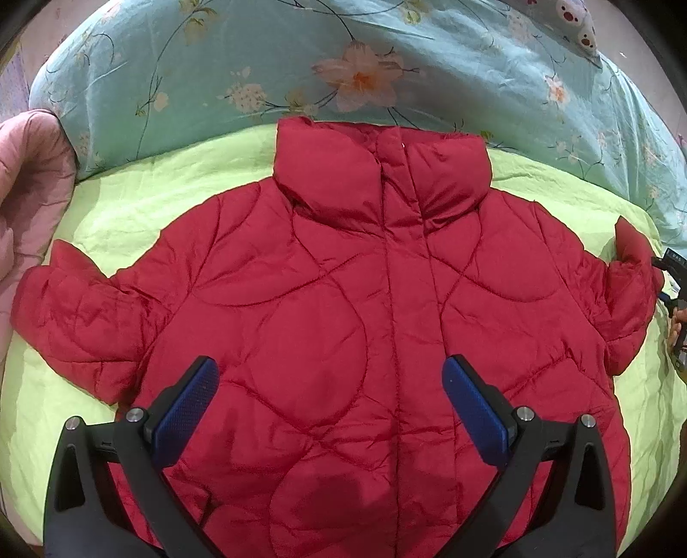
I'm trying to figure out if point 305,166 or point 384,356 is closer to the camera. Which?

point 384,356

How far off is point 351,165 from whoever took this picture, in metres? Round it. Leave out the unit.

0.25

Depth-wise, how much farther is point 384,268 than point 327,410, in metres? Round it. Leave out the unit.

0.07

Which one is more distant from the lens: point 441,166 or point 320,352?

point 441,166

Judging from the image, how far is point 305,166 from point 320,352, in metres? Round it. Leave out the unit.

0.18

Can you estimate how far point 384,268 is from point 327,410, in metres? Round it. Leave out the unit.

0.13

